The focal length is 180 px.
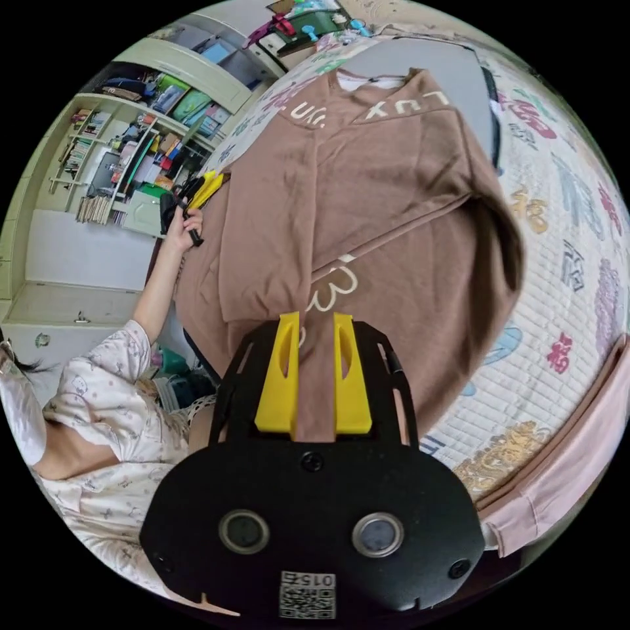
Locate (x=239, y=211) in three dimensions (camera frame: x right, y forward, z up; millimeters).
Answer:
(-170, 351, 239)

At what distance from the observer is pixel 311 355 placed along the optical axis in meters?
0.261

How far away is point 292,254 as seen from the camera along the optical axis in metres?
0.277

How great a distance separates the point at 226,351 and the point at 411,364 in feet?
1.176

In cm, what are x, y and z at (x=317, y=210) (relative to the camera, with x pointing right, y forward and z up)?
(0.2, 26.6, 17.2)

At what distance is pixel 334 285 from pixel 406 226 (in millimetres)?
125

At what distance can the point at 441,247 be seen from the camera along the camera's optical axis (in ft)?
0.630

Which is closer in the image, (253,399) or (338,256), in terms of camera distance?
(253,399)

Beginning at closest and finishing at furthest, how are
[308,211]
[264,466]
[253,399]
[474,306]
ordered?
[264,466]
[253,399]
[474,306]
[308,211]

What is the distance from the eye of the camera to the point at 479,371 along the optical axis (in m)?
0.188

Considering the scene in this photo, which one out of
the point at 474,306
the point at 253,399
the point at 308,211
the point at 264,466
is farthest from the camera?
the point at 308,211

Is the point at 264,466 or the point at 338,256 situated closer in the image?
the point at 264,466

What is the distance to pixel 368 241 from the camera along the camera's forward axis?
8.96 inches

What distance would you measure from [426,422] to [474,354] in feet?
0.379

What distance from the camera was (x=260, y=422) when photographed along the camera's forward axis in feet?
0.198

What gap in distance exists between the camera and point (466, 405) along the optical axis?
0.627 ft

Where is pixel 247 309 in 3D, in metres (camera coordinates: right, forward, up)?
(-0.121, 0.314, 0.018)

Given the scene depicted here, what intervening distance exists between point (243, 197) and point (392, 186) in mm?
322

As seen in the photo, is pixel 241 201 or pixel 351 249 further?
pixel 241 201

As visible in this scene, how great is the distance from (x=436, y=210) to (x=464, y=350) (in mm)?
185

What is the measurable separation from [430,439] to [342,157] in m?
0.502

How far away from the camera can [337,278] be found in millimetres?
248

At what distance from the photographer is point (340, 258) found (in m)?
0.245
